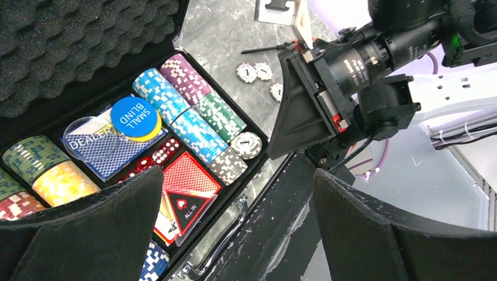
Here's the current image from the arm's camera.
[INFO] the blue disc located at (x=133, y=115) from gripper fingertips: 0.20 metres
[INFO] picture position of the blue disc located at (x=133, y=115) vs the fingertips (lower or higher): higher
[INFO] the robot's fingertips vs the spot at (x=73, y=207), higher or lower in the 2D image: higher
